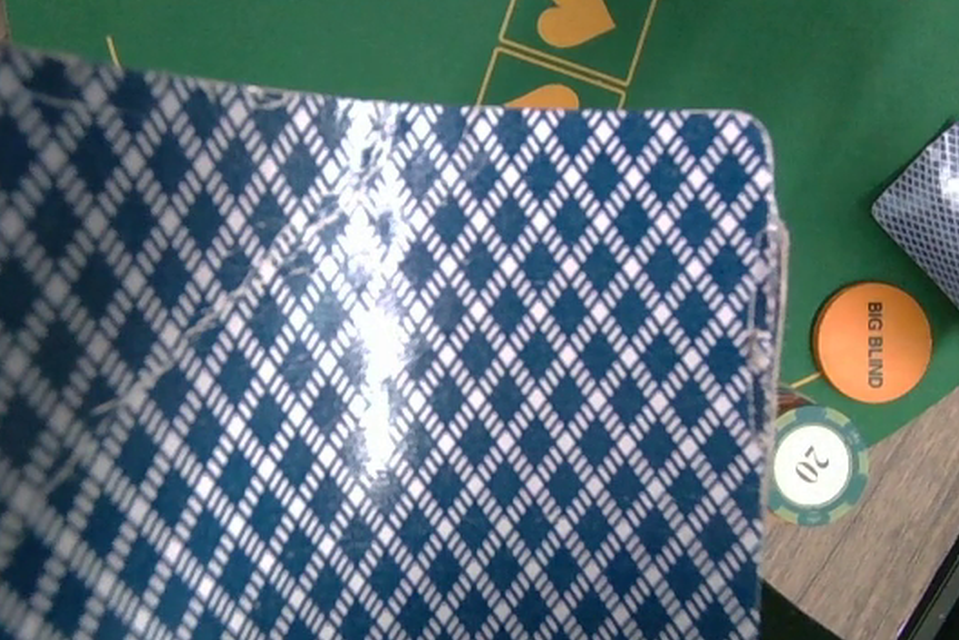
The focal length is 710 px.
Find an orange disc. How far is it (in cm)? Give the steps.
Pixel: (871, 334)
Edges: (871, 283), (871, 403)
Size in pixels = 403 - 283 = 120 px
Physical size ≈ 4.8 cm
Depth = focal length * physical size / size in pixels = 710 * 4.8 / 120 = 28.4 cm
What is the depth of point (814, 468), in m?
0.231
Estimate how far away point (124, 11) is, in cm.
27.6
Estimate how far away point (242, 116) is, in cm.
4.8
